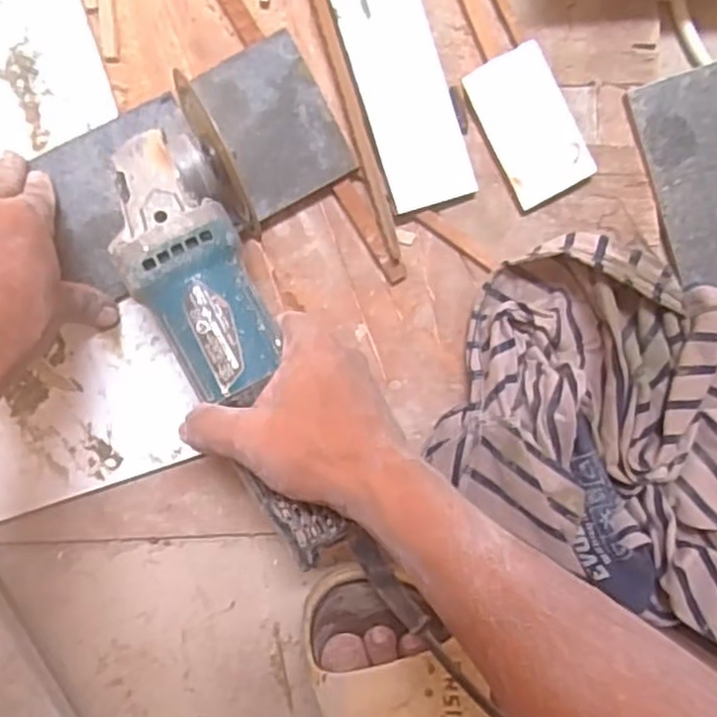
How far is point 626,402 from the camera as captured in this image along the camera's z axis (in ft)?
1.443

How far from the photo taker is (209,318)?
374 mm

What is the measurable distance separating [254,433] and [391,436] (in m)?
0.066

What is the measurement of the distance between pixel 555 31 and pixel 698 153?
12.4cm

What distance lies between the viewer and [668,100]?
46.9cm

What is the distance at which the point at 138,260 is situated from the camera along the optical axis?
1.203 ft

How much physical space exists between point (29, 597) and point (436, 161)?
38.2cm

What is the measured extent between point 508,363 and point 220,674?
27.9cm

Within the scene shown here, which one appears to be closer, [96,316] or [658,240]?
[96,316]

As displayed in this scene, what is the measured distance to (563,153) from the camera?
46.4 cm

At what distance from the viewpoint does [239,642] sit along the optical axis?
0.481 m

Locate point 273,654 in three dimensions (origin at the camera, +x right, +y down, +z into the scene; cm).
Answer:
(-5.7, 19.7, 48.4)

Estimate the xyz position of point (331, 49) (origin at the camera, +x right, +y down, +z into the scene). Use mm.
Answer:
(-17, -193, 451)

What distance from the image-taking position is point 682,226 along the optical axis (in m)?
0.482

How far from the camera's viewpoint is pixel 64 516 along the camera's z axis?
46.0cm

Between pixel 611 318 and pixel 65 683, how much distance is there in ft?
1.366

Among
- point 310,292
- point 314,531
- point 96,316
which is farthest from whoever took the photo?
point 310,292

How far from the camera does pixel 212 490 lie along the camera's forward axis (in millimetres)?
466

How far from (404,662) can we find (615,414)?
0.649 feet

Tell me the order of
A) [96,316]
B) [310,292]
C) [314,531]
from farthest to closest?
[310,292]
[96,316]
[314,531]

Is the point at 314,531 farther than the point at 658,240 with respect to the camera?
No

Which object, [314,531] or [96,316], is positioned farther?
[96,316]

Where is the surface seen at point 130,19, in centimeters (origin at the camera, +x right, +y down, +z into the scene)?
(-14.2, -21.1, 45.0)
